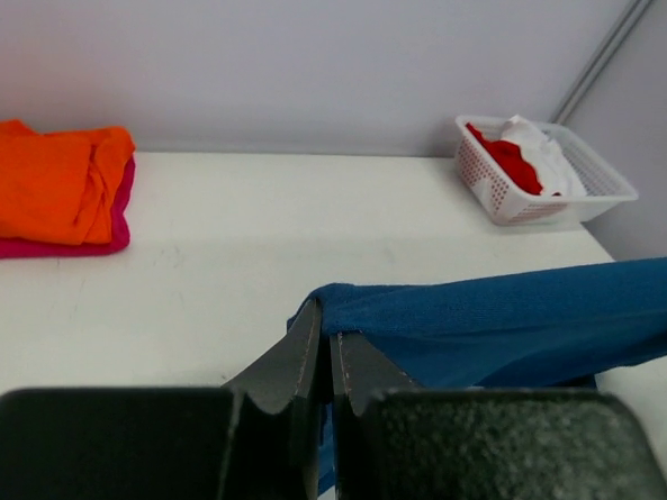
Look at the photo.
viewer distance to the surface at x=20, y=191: 55.0 cm
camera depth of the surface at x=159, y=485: 2.9 cm
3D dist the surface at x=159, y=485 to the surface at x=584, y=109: 118.9 cm
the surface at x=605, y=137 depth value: 96.8 cm
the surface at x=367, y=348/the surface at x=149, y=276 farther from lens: the surface at x=149, y=276
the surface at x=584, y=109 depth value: 100.8 cm
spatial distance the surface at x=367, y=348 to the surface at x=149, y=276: 53.6 cm
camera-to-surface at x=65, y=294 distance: 52.5 cm
